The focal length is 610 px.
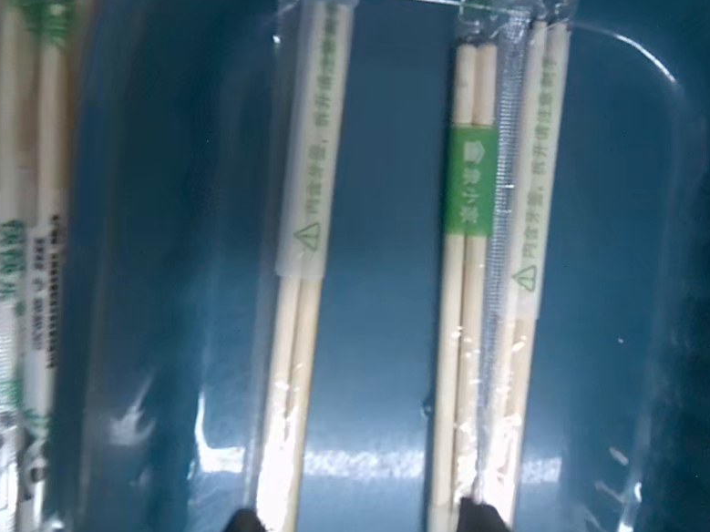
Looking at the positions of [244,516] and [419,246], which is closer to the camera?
[244,516]

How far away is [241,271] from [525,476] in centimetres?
9.4

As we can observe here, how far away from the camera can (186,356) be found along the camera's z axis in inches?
5.99

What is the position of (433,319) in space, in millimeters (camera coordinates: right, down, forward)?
(21, 12, 162)

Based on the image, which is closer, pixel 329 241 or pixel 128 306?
pixel 128 306

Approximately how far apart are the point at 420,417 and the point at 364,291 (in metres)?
0.04

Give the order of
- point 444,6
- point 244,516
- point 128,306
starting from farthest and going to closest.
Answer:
point 444,6 → point 128,306 → point 244,516

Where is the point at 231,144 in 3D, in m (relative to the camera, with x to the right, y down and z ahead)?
(-0.030, -0.029, 0.150)

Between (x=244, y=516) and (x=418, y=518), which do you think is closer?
(x=244, y=516)

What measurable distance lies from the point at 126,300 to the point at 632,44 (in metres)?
0.14

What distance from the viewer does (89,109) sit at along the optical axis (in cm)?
9.2

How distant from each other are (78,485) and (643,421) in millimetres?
146

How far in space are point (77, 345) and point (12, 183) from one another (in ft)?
0.23

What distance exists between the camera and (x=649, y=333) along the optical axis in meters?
0.17

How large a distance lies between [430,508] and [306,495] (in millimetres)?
33

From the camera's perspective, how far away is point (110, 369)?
0.11 metres

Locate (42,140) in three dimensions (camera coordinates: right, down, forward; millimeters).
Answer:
(-76, -29, 149)

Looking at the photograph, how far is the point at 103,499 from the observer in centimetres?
11.8

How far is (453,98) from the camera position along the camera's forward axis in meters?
0.15

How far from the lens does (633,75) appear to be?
0.518 feet

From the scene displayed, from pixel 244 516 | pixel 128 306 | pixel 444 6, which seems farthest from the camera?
pixel 444 6

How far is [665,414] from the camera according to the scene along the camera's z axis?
6.95 inches

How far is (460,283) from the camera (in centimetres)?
15.8
